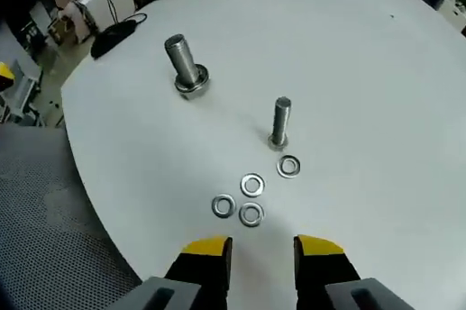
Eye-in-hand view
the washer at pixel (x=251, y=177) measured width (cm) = 1.9
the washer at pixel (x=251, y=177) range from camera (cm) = 15.3
